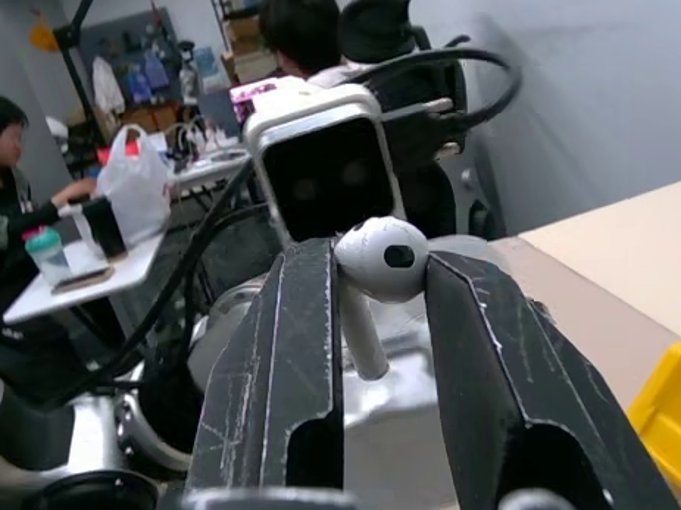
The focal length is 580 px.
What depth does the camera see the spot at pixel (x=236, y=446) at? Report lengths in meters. 0.058 meters
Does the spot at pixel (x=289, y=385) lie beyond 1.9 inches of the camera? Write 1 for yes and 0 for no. 1
